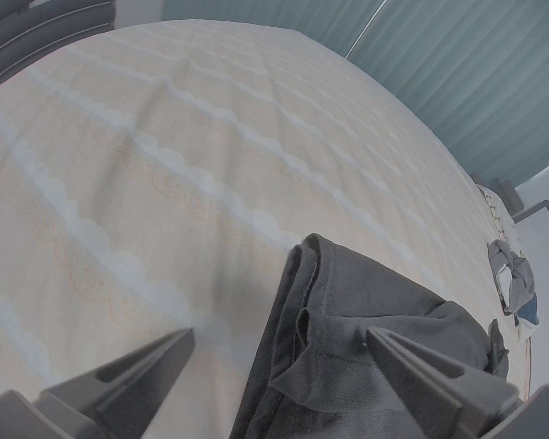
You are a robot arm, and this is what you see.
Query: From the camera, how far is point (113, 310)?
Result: The depth is 7.5 centimeters.
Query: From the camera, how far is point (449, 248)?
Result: The depth is 24.6 centimeters.
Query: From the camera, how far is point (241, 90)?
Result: The depth is 21.8 centimeters.
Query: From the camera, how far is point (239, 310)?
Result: The depth is 10.1 centimeters.
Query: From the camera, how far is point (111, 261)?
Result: The depth is 8.6 centimeters.
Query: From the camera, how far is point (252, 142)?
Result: The depth is 17.4 centimeters.
